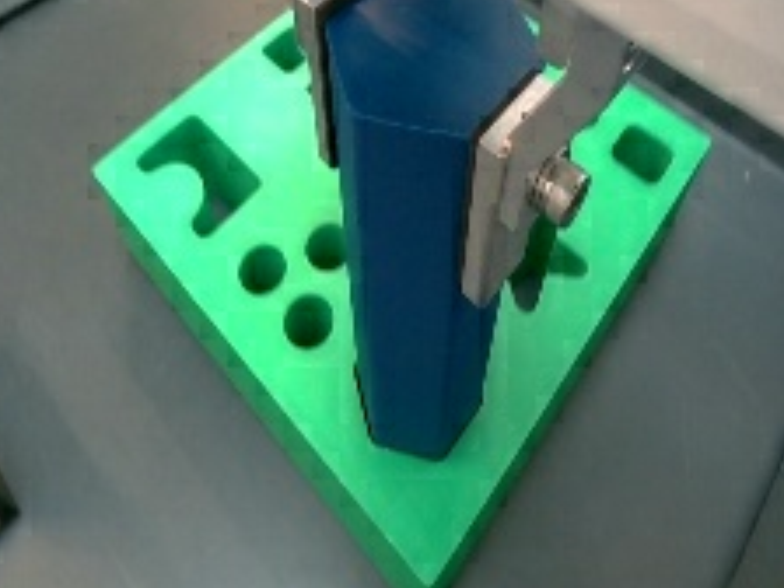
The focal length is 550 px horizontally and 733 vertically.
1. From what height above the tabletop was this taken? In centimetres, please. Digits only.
25.2
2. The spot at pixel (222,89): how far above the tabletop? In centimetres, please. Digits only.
3.9
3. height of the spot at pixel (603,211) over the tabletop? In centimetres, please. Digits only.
3.4
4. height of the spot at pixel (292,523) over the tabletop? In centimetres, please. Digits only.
0.0
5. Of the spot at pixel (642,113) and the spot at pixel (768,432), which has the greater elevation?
spot at pixel (642,113)
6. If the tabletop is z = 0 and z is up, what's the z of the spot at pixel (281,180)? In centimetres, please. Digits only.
3.7
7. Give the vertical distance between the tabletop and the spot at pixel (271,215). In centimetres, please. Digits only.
3.8
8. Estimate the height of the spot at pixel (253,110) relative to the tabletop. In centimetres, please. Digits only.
3.8
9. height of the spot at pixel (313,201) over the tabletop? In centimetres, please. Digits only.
3.7
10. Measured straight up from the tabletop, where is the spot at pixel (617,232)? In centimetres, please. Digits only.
3.4
